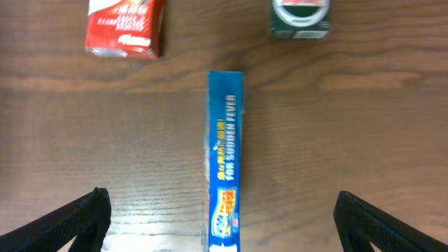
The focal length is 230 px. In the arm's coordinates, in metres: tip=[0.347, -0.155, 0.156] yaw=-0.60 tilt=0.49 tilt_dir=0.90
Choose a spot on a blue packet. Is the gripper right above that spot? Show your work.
Blue packet: pixel (225, 103)
Going straight down, the gripper lands at: (219, 181)
Error right in the image ≈ 0.004 m
Error up in the image ≈ 0.052 m
Image right, in the arm's axes = (cos(yaw), sin(yaw)) = (cos(-0.60), sin(-0.60)) = (0.825, -0.565)
Image up, in the arm's axes = (-sin(yaw), cos(yaw)) = (0.565, 0.825)
Move = error right * image right + error up * image up = 0.004 * (0.825, -0.565) + 0.052 * (0.565, 0.825) = (0.033, 0.041) m
Target = tip + move = (0.347, -0.155) + (0.033, 0.041) = (0.380, -0.114) m
Length of the move = sqrt(0.033^2 + 0.041^2) = 0.053 m
Lined up (within 0.02 m)? 0.053 >= 0.02, so no
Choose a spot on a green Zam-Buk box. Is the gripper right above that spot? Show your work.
Green Zam-Buk box: pixel (299, 16)
Going straight down, the gripper lands at: (219, 181)
Error right in the image ≈ 0.086 m
Error up in the image ≈ 0.158 m
Image right, in the arm's axes = (cos(yaw), sin(yaw)) = (cos(-0.60), sin(-0.60)) = (0.825, -0.565)
Image up, in the arm's axes = (-sin(yaw), cos(yaw)) = (0.565, 0.825)
Move = error right * image right + error up * image up = 0.086 * (0.825, -0.565) + 0.158 * (0.565, 0.825) = (0.160, 0.082) m
Target = tip + move = (0.347, -0.155) + (0.160, 0.082) = (0.507, -0.073) m
Length of the move = sqrt(0.160^2 + 0.082^2) = 0.180 m
Lined up (within 0.02 m)? 0.180 >= 0.02, so no
